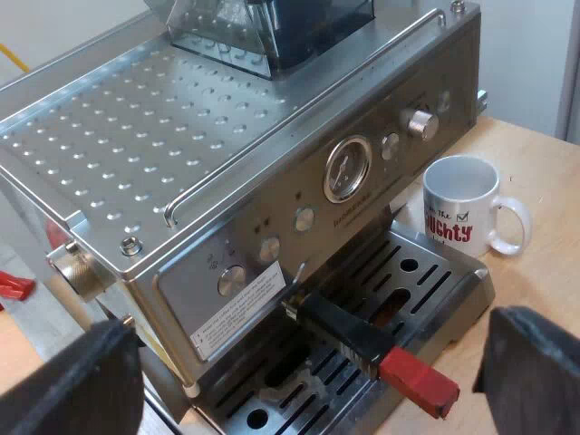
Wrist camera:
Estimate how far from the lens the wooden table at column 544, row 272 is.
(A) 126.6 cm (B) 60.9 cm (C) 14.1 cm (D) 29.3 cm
B
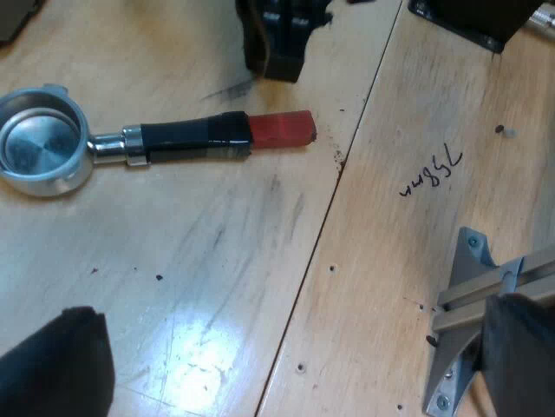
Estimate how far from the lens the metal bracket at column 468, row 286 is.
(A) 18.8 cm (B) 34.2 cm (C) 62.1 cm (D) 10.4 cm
B
